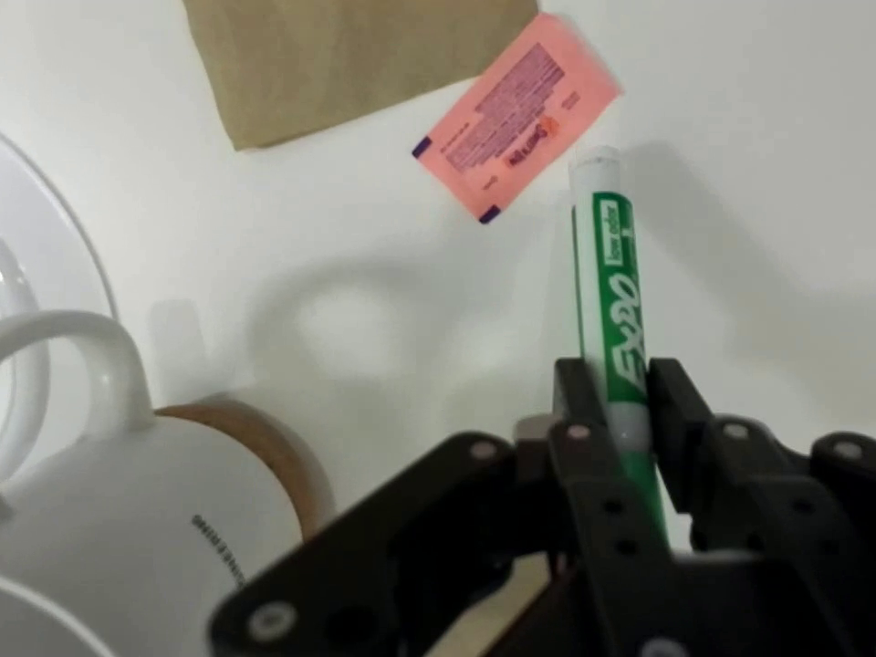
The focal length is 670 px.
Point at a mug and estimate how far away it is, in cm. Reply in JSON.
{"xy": [77, 562], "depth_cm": 14.5}
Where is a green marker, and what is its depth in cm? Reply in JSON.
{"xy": [612, 352], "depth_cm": 16.1}
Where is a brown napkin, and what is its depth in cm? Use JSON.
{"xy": [312, 60], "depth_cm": 21.3}
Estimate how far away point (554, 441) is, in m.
0.125
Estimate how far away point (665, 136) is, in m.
0.214
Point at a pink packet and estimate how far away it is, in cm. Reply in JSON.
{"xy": [544, 92], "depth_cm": 21.2}
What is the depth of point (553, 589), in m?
0.091
